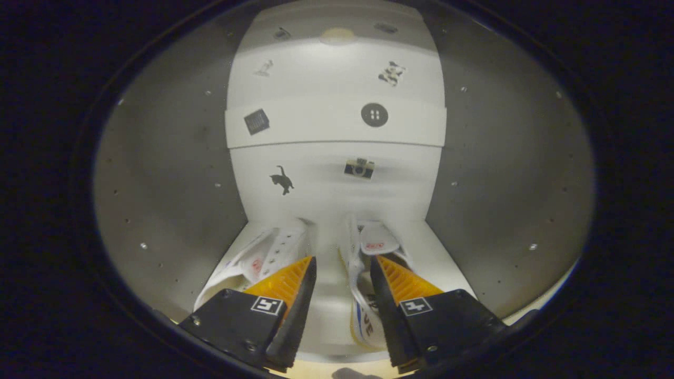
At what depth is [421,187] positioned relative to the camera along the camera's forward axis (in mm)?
275

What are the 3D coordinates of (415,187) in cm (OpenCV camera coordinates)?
(12.5, -1.7, 27.4)

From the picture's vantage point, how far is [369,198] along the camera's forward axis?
28.0 centimetres

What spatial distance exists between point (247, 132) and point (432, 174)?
30.8 centimetres

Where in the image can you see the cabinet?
[174, 173]

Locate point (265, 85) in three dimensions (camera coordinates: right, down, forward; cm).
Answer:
(-11.5, -19.1, 18.6)

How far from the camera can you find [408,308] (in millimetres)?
64

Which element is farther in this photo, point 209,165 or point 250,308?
point 209,165

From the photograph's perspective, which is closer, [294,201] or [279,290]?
[279,290]

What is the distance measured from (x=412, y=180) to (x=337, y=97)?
7.43 inches

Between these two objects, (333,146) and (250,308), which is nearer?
(250,308)

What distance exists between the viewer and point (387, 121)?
22.1cm

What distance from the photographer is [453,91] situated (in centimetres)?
16.8

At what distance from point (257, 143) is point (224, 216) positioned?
13.9 centimetres

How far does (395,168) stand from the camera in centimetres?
25.6

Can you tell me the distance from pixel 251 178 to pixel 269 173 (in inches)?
1.45

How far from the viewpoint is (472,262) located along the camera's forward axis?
0.165 m

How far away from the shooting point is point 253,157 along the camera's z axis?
0.792 ft
